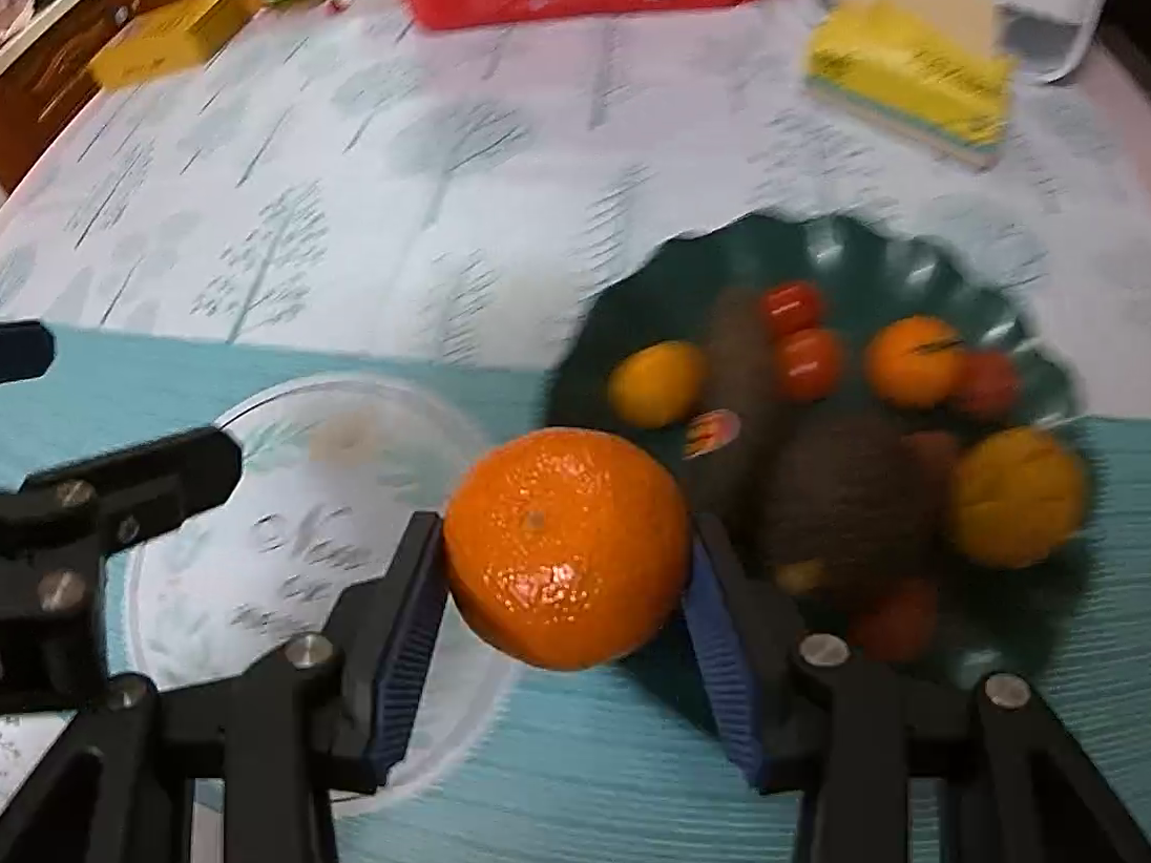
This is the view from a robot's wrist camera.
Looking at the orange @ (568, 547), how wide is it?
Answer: I'd estimate 0.043 meters.
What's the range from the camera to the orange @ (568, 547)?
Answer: The orange @ (568, 547) sits about 0.101 meters away.
